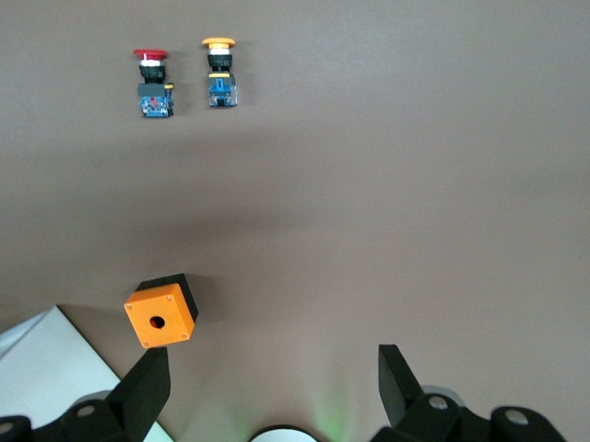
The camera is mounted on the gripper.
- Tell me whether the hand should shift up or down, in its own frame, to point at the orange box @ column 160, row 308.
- down
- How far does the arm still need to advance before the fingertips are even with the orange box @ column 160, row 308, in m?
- 0.322 meters
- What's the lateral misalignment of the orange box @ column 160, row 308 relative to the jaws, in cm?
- 17.5 centimeters to the left
